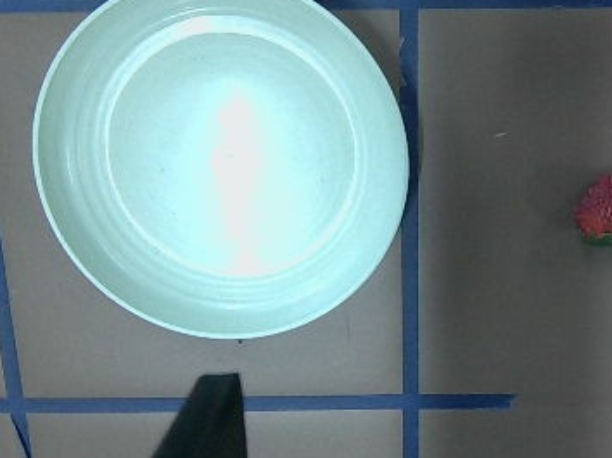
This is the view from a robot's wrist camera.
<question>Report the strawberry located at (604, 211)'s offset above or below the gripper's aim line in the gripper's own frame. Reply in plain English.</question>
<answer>The up/down offset of the strawberry located at (604, 211) from the tool axis, in the gripper's own frame, is 2.7 centimetres down.</answer>
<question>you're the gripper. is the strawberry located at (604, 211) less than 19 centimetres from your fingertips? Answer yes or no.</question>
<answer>No.</answer>
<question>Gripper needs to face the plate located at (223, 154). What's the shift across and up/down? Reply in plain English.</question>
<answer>To center the plate on the tool axis, the gripper moves 13.0 centimetres left and 0.2 centimetres up.</answer>
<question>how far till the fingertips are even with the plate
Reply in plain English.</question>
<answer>The approach-axis offset between the TCP and the plate is 28.9 centimetres.</answer>
